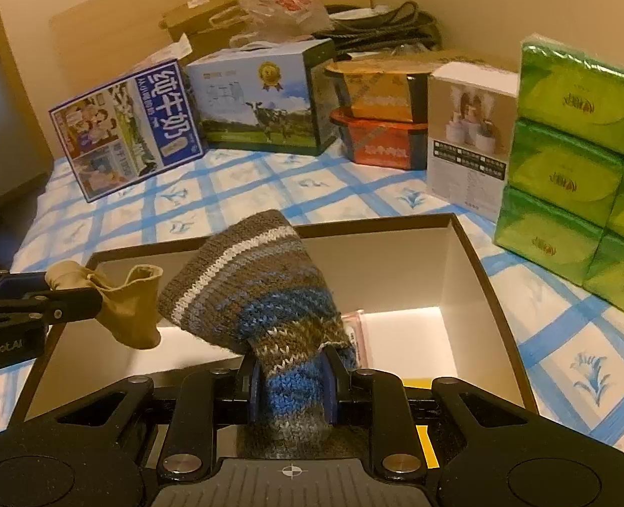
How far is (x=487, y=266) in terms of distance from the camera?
0.401m

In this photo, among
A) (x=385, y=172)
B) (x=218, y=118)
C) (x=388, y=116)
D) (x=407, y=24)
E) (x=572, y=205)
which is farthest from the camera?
(x=407, y=24)

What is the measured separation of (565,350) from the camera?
29.8cm

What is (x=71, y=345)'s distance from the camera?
0.269m

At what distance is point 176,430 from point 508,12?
1200 millimetres

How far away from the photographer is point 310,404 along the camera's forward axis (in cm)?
11.2

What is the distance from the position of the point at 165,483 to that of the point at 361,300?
0.317 metres

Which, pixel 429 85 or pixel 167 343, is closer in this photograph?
pixel 167 343

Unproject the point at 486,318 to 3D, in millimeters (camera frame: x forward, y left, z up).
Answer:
(239, -122, -44)

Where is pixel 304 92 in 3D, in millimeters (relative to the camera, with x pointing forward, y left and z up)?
(600, 10, 275)

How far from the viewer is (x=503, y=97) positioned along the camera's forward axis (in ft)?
1.186

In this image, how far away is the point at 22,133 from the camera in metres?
1.985

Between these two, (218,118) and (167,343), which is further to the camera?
(218,118)

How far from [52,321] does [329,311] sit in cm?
13.6

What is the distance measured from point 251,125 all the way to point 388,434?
2.296 ft

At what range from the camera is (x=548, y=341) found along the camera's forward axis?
310 millimetres

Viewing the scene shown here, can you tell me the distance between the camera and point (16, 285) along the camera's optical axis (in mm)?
173

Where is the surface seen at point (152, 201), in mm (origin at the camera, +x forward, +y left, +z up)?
(633, 288, 95)

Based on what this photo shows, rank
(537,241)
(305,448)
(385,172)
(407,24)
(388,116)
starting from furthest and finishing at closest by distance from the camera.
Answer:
1. (407,24)
2. (385,172)
3. (388,116)
4. (537,241)
5. (305,448)

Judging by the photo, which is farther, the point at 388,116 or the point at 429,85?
the point at 388,116

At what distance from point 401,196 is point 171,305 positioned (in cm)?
44.1

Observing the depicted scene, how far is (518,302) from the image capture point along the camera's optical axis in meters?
0.354

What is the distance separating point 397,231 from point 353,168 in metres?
0.334
